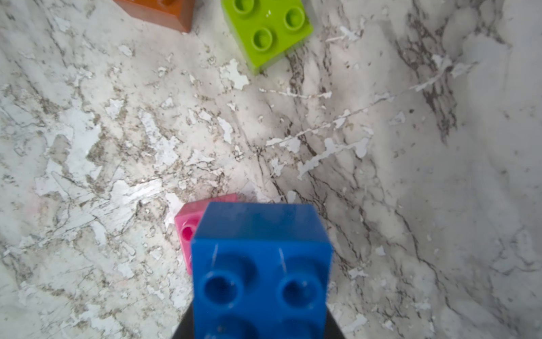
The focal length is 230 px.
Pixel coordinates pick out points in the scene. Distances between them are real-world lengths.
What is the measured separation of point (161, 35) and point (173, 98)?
3.0 cm

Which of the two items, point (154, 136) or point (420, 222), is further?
point (420, 222)

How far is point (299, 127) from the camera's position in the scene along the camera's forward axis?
0.131m

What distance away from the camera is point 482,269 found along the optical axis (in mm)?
161

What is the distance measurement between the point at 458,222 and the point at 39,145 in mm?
251

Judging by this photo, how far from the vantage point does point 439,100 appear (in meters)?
0.137

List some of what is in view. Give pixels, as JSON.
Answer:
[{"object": "pink brick", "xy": [185, 232]}]

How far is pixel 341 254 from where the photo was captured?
0.486 feet

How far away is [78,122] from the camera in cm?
11.6

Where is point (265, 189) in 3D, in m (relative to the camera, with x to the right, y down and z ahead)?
(-0.004, 0.011, 0.135)

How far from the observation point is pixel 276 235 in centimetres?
6.1

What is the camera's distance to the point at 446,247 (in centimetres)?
15.5

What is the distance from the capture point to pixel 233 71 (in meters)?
0.121

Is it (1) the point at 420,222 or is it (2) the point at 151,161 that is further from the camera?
(1) the point at 420,222

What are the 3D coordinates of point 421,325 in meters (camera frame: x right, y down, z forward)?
(0.099, 0.096, 0.164)

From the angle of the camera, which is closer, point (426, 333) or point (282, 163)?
point (282, 163)

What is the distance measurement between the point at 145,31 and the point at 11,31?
6.9cm

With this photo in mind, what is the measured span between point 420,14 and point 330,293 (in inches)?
6.23
